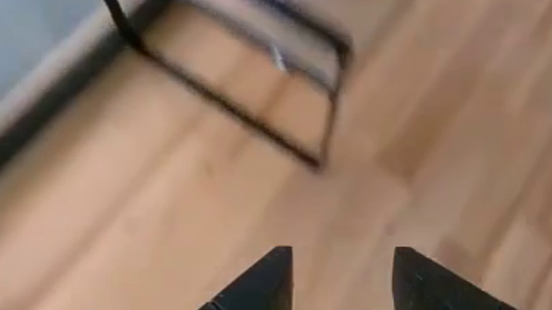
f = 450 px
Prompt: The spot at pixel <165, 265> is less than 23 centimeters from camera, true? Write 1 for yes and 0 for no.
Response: 0

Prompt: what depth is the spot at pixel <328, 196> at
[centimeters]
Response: 36.6 centimeters

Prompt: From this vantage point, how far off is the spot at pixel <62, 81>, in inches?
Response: 15.4 inches

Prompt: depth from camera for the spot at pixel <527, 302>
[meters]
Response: 0.330 meters

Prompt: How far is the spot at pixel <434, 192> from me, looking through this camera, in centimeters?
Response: 36.7 centimeters

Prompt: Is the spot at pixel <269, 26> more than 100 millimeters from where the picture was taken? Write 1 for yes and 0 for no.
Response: 1

